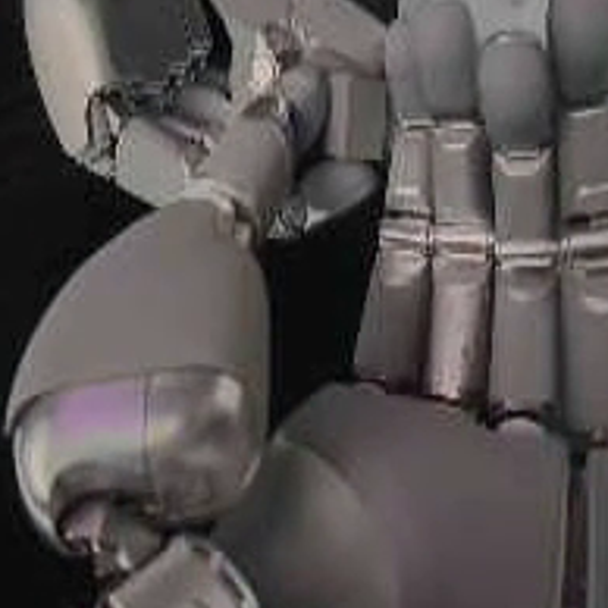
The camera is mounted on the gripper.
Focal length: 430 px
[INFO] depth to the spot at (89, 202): 1.007 m
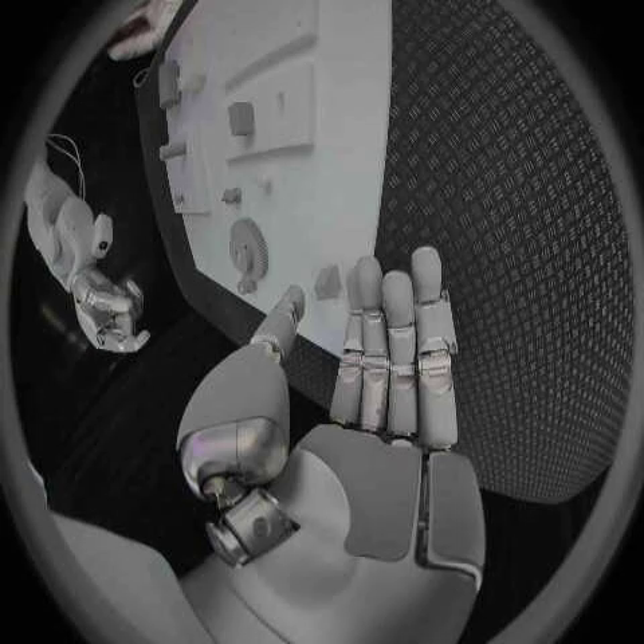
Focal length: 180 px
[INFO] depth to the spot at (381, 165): 0.096 m
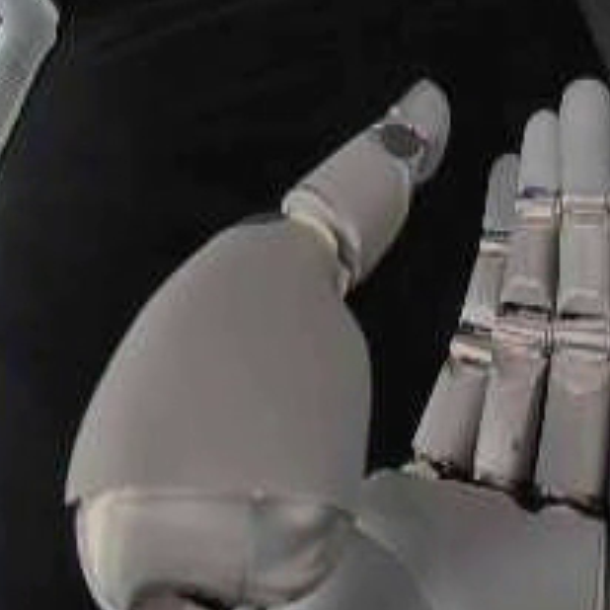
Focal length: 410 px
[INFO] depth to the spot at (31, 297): 1.063 m
